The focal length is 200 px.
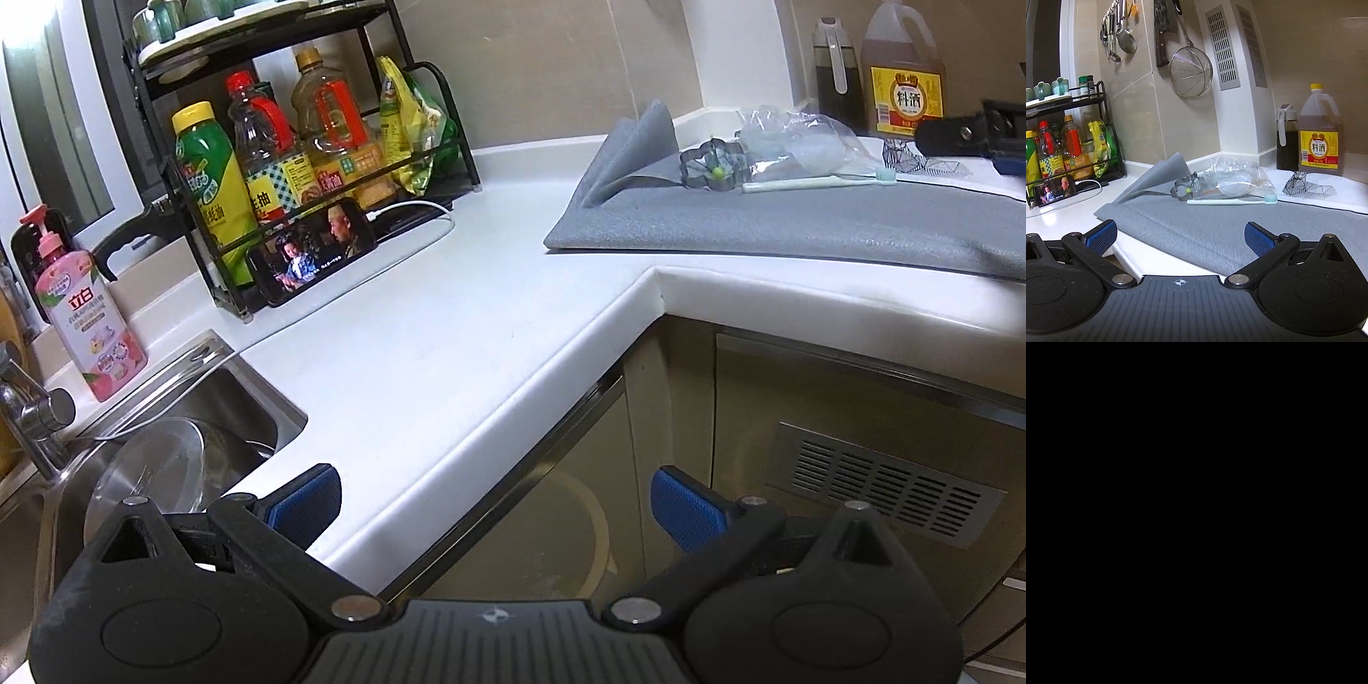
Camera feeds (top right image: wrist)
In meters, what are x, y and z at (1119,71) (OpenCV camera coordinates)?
(-0.278, -0.370, 0.621)

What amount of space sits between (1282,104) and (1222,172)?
14.40 inches

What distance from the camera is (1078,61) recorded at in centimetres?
74.9

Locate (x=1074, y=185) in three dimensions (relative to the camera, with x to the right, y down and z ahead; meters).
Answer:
(-0.435, 0.050, 0.605)

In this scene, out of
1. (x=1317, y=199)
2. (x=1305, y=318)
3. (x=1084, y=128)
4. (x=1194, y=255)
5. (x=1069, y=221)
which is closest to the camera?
(x=1305, y=318)

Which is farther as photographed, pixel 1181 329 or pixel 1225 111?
pixel 1225 111

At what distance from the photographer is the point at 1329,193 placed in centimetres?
33.0

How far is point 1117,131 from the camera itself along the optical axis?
75.6 centimetres

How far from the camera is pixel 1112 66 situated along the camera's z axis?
65.4 centimetres

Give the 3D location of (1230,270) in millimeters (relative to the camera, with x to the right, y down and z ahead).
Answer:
(39, 112, 202)

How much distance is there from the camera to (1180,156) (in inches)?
21.51

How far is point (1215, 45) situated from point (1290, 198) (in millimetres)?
518

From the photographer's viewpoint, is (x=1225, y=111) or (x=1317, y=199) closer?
(x=1317, y=199)

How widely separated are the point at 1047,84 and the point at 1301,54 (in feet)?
2.98

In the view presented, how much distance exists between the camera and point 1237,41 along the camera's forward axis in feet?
1.64

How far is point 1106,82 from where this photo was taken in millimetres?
731

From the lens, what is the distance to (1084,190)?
62.5 cm

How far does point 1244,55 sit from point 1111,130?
0.57m

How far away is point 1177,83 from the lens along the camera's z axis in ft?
1.71

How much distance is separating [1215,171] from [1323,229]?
0.906 feet

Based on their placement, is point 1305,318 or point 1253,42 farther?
point 1253,42

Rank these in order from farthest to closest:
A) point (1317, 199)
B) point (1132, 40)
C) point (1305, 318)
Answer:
1. point (1132, 40)
2. point (1317, 199)
3. point (1305, 318)

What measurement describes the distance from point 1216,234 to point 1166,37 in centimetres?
52.3
